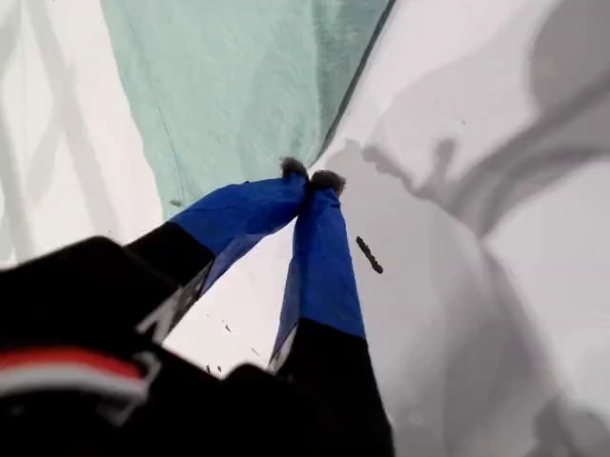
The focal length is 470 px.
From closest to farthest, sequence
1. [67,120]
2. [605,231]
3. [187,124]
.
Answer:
1. [605,231]
2. [187,124]
3. [67,120]

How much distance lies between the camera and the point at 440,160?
18.4cm

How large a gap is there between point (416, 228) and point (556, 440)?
90 millimetres

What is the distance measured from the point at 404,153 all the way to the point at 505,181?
42mm

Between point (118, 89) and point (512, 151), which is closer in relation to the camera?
point (512, 151)

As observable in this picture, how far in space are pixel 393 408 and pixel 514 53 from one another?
15.1 centimetres

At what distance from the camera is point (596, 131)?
0.151 meters

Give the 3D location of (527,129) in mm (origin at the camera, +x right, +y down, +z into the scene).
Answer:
(78, -35, 164)

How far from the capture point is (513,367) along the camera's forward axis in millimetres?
173

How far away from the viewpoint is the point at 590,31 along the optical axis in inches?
5.88

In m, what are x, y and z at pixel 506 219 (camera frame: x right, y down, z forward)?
(0.074, -0.003, 0.170)

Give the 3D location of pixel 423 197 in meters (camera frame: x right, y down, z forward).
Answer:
(0.049, -0.013, 0.190)

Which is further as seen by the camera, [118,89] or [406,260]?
[118,89]

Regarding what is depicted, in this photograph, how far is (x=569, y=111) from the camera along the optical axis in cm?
15.5

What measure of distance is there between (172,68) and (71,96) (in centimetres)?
14.6

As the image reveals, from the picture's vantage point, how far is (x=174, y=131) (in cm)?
29.7

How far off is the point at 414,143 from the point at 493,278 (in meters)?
0.062

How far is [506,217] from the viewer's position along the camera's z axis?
6.70 inches

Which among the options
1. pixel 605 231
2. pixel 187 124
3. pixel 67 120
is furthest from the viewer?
pixel 67 120

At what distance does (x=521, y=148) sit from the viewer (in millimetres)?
165

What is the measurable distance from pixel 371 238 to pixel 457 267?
0.131 ft

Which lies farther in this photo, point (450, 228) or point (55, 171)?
point (55, 171)

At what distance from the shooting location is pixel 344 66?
207mm
